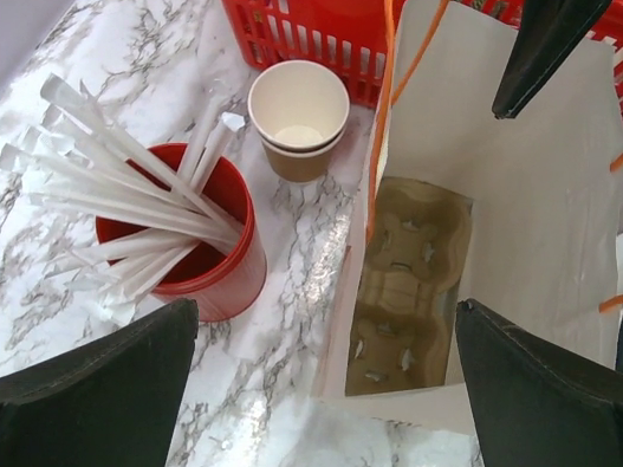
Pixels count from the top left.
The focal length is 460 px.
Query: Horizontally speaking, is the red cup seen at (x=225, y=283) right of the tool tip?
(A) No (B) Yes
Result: A
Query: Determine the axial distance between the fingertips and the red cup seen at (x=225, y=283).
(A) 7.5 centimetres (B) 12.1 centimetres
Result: B
